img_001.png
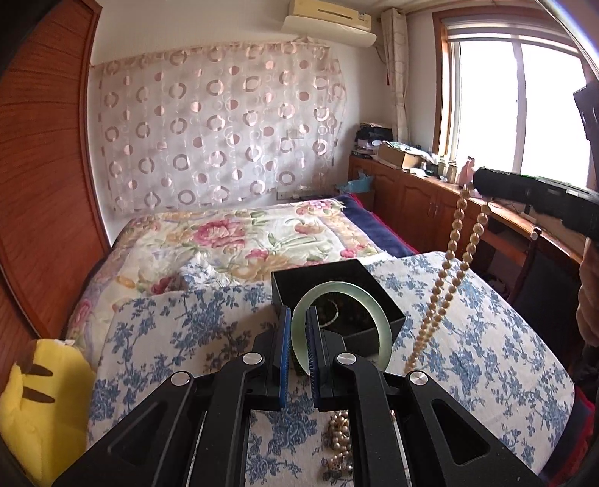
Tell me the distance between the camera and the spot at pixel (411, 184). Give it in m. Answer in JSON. {"result_m": 1.55}
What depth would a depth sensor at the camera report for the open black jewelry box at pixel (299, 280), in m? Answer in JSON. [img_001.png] {"result_m": 0.31}
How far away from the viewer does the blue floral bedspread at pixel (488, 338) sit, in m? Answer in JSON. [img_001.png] {"result_m": 0.25}
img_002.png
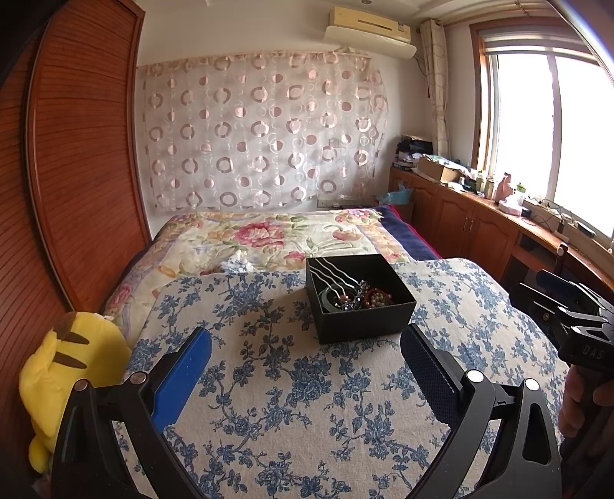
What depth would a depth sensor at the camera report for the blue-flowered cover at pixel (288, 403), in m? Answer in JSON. {"result_m": 0.22}
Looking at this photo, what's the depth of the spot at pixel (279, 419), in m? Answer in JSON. {"result_m": 0.20}
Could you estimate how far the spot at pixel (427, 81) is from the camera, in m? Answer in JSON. {"result_m": 1.70}
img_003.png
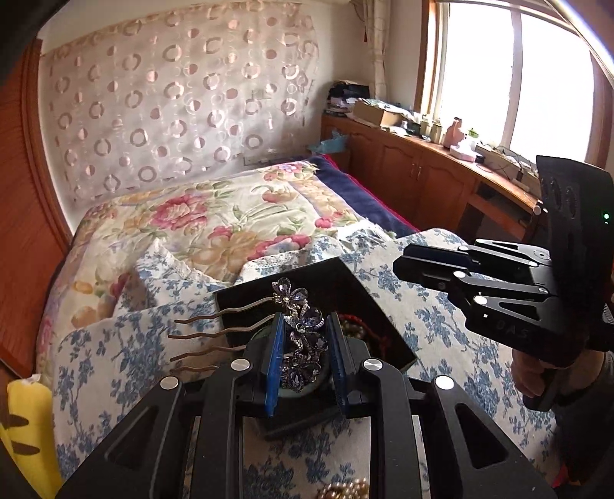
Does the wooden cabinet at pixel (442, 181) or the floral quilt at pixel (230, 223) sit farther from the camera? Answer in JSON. {"result": "wooden cabinet"}
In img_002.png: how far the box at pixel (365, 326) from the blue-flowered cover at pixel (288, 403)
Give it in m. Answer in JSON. {"result_m": 0.13}
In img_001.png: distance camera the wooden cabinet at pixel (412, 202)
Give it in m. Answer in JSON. {"result_m": 1.57}
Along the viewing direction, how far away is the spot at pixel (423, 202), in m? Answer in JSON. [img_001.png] {"result_m": 1.47}
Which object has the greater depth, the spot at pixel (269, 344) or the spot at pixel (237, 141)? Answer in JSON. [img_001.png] {"result": "spot at pixel (237, 141)"}
